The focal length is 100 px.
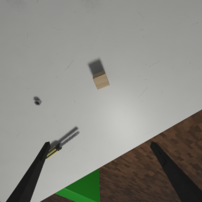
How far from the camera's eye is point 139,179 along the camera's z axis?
1.744 meters

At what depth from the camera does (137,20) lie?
168 millimetres

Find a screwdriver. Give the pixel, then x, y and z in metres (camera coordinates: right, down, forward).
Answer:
[60, 146], at (-0.117, 0.127, 0.279)

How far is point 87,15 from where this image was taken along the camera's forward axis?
158 mm

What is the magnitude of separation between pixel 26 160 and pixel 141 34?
0.471 m

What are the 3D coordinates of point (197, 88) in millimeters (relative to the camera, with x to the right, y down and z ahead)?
(188, -25, 233)

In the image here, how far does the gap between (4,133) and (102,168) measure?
1.610 m

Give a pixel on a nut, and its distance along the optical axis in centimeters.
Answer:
[37, 102], 22.1 centimeters

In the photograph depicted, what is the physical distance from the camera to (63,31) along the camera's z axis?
0.538 feet

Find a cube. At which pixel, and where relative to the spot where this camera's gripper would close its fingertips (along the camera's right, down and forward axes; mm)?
(100, 80), offset (-1, -75, 91)

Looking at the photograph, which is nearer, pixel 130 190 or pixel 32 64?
pixel 32 64

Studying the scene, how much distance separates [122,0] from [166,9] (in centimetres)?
6.6

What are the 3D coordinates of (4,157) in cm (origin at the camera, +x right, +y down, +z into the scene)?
(-32.8, 19.2, 31.4)

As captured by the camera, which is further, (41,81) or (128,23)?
(41,81)

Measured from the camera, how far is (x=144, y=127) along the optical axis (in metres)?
0.277

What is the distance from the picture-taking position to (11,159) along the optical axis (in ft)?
1.053

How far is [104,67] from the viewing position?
0.650ft

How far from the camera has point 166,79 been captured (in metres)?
0.219

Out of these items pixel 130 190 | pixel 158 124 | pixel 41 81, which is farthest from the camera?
pixel 130 190

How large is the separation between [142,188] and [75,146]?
224.6cm
